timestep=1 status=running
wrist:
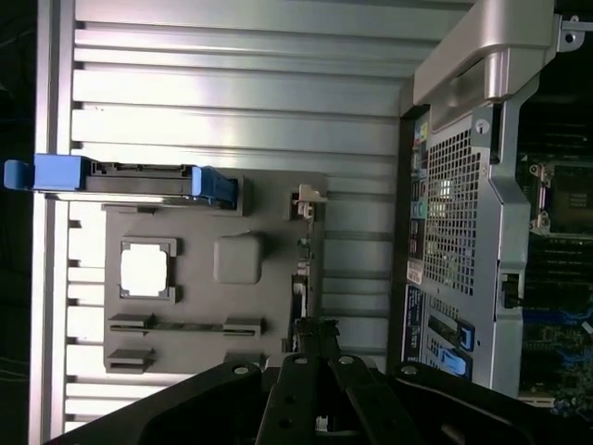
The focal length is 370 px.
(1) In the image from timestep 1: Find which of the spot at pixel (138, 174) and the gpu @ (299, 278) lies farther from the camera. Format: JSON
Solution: {"value": "gpu @ (299, 278)"}
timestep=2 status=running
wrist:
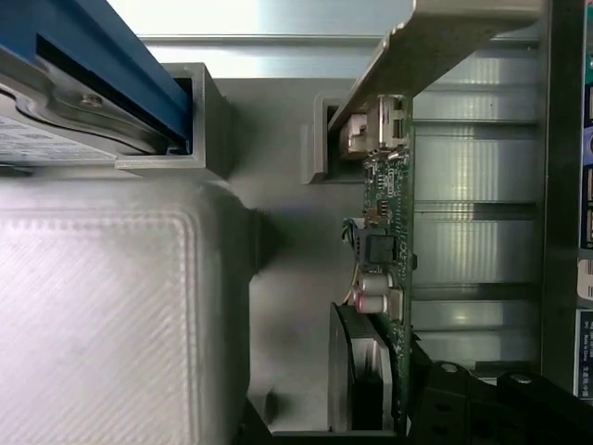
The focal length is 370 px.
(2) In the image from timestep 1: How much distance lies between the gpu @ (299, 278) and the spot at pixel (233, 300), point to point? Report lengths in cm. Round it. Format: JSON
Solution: {"value_cm": 10}
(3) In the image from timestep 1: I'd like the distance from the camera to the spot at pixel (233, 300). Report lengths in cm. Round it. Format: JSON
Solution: {"value_cm": 37}
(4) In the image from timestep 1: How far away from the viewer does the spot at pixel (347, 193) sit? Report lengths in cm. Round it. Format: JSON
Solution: {"value_cm": 37}
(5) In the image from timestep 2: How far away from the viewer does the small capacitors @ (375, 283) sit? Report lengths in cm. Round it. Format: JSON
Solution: {"value_cm": 10}
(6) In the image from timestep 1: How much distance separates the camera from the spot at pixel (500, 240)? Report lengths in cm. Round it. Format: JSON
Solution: {"value_cm": 21}
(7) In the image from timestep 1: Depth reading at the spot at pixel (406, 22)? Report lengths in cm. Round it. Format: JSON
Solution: {"value_cm": 36}
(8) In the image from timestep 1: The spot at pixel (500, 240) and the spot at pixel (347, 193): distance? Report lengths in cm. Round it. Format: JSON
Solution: {"value_cm": 18}
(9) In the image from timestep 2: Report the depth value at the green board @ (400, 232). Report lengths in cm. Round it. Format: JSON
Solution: {"value_cm": 10}
